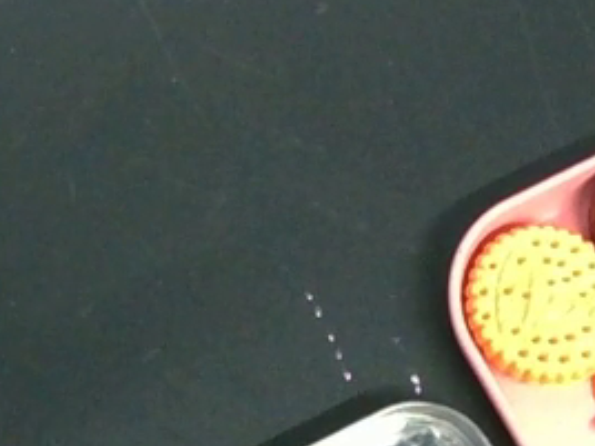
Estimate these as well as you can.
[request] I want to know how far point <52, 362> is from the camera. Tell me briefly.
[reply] It's 28.5cm away.
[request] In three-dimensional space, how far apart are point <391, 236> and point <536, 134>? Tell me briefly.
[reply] Around 6.1cm.
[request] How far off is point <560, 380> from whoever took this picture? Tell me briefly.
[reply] 27.5cm or so.
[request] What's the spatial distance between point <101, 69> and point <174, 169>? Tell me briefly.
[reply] ~4.2cm
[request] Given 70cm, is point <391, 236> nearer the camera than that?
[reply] yep
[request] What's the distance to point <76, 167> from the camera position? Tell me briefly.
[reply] It's 30.7cm away.
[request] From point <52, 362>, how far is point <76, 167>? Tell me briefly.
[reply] About 6.2cm, straight-line.
